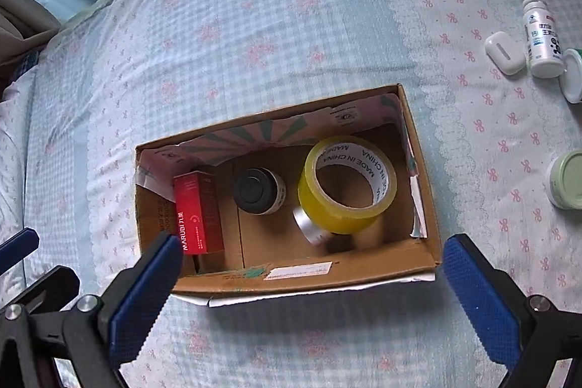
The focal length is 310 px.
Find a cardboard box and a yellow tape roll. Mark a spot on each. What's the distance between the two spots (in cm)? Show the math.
Cardboard box: pixel (266, 258), depth ~ 35.9 cm
Yellow tape roll: pixel (350, 151), depth ~ 32.6 cm
Gap across the image ~ 16.2 cm
Depth gap = 35.9 - 32.6 = 3.3 cm
Total distance = sqrt(gap across the image**2 + depth gap**2) = sqrt(16.2**2 + 3.3**2) = 16.5 cm
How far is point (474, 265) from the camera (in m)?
0.09
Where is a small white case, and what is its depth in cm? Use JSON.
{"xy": [506, 51], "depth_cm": 31.2}
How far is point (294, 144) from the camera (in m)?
0.36
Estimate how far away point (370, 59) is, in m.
0.37
